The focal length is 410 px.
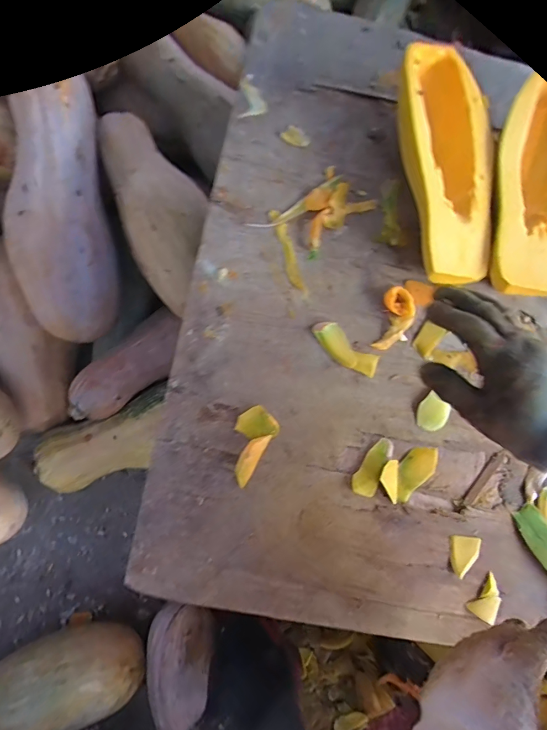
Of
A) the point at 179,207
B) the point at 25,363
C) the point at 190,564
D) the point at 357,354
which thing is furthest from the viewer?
the point at 25,363

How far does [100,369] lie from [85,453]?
13.5 centimetres

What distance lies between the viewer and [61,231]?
0.551 m

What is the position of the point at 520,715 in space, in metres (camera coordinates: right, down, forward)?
(0.158, 0.224, 0.262)

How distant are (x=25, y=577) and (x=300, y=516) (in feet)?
1.834

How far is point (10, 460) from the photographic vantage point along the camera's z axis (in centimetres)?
69.8

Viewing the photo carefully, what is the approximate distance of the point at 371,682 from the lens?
682 millimetres

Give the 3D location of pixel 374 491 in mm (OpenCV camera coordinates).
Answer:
(102, 128, 414)

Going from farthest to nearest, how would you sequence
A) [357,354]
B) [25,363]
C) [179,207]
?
[25,363] → [179,207] → [357,354]

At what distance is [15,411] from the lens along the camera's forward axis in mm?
604

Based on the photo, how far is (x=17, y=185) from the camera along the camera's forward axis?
0.544 meters

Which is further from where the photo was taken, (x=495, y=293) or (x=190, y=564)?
(x=495, y=293)

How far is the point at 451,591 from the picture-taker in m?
0.408

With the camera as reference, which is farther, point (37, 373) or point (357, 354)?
point (37, 373)

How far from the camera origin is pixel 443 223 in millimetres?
428

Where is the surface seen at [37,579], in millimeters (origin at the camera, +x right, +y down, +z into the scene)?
(-394, 358, 683)

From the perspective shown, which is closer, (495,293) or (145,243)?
(495,293)

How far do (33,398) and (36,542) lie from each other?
0.830ft

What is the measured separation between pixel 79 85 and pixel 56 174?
147 mm

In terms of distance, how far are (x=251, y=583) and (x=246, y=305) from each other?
0.277 m

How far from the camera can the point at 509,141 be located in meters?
0.445

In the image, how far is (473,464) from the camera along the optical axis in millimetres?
436

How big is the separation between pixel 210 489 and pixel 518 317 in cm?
39.5
